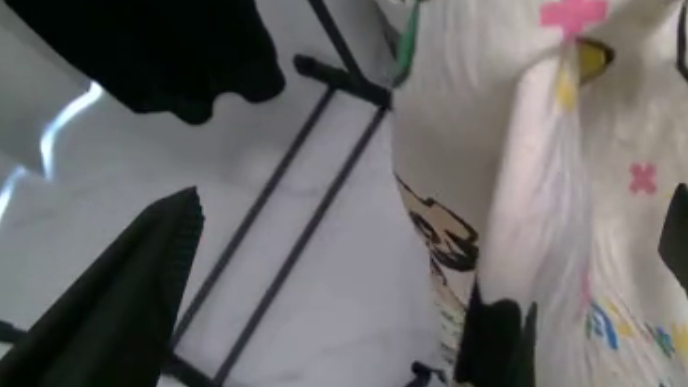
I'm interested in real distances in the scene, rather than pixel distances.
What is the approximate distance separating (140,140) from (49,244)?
0.323 meters

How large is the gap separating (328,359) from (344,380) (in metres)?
0.052

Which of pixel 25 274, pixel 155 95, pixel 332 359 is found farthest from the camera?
pixel 25 274

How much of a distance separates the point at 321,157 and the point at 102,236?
0.541 m

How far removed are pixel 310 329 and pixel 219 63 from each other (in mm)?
557

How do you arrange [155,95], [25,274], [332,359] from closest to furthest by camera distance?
[155,95], [332,359], [25,274]

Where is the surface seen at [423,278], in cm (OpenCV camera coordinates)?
(15.8, 17.1, 120.3)

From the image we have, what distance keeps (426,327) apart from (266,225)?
0.429 m

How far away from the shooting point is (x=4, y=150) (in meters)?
1.378

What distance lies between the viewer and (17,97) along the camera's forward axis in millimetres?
1370

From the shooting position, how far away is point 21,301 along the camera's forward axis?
1.434 m

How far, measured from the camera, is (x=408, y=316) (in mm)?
1181

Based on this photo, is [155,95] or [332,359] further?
[332,359]

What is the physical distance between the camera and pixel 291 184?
1.389 meters

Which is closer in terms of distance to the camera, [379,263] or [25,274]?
[379,263]

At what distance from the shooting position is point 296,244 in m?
1.316

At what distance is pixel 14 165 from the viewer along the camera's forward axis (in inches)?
55.43

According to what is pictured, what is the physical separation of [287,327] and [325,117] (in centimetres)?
49.1

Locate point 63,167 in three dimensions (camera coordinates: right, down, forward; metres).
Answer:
(-0.672, -0.060, 1.508)

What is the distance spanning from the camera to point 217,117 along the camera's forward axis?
1.510m

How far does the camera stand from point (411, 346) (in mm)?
1155

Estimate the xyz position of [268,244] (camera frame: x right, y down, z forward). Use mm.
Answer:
(-163, 114, 1340)

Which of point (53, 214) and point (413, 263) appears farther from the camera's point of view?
point (53, 214)
